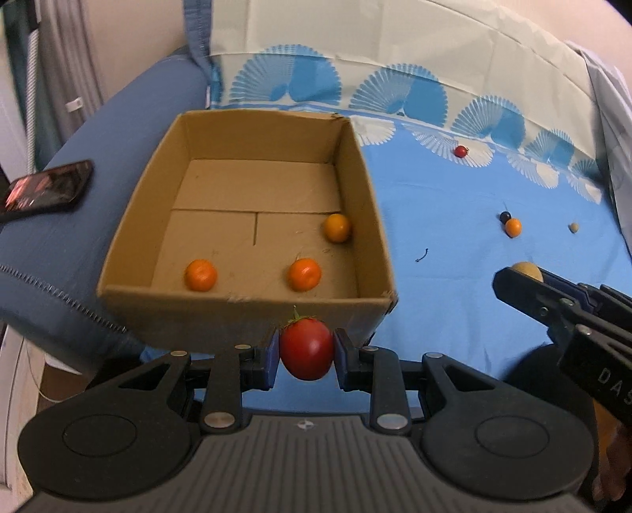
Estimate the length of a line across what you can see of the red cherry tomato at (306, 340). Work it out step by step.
True size ≈ 3.0 cm
Edge pixels: (306, 317), (306, 380)
Apparent size = 380 − 317 = 63 px
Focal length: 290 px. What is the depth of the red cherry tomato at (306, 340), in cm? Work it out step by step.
Depth = focal length × true size / apparent size = 290 × 3.0 / 63 = 13.8 cm
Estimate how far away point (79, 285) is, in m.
0.231
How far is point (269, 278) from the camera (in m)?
0.373
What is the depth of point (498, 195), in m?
0.566
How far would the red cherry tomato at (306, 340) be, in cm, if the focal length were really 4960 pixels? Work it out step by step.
Depth = focal length × true size / apparent size = 4960 × 3.0 / 63 = 236.2 cm
